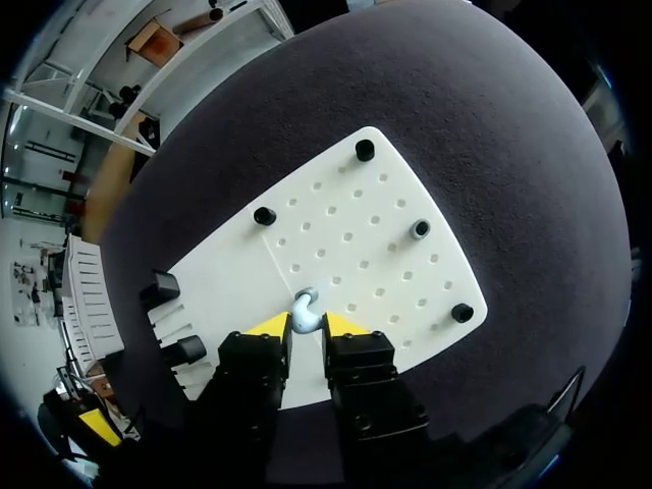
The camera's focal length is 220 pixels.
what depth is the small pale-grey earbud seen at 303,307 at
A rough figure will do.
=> 11 cm.
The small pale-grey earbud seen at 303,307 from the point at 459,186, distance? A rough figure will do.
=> roughly 13 cm
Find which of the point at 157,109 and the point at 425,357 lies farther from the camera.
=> Probably the point at 157,109.
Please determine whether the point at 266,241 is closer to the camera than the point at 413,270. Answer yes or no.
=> No
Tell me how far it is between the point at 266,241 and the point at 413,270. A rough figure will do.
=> That's roughly 10 cm.
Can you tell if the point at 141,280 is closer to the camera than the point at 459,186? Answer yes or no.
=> No
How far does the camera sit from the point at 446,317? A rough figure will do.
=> Close to 11 cm.
